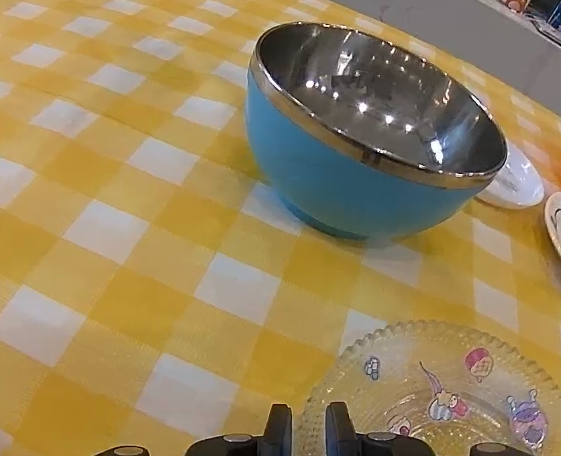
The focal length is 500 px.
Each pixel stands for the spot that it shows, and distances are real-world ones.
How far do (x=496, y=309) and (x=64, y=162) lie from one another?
229mm

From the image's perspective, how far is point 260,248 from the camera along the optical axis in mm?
223

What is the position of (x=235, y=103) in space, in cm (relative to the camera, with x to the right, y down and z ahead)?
(-2.8, -7.7, 30.2)

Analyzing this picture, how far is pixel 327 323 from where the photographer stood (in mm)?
205

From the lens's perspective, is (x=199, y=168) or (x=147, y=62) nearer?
(x=199, y=168)

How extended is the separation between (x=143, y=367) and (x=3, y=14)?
1.024 feet

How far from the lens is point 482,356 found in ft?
0.645

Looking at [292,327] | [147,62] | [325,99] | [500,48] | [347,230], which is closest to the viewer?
[292,327]

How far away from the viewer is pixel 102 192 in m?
0.219

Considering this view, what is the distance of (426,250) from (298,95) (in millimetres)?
104

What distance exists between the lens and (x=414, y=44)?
49.0 centimetres

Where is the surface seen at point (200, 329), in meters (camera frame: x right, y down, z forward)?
(-0.030, 0.038, 0.185)

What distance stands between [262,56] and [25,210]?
4.80 inches

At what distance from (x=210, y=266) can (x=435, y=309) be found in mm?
107

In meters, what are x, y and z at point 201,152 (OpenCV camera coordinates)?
(-0.041, -0.040, 0.259)

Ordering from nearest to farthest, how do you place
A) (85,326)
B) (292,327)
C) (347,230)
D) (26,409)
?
(26,409), (85,326), (292,327), (347,230)

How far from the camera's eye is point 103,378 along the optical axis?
0.522 feet

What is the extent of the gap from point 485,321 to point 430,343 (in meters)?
0.059

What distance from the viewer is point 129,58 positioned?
1.015 feet

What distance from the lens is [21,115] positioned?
0.241 meters

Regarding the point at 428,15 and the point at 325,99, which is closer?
the point at 325,99

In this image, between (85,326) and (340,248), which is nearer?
(85,326)

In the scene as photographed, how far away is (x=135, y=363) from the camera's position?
0.547 ft
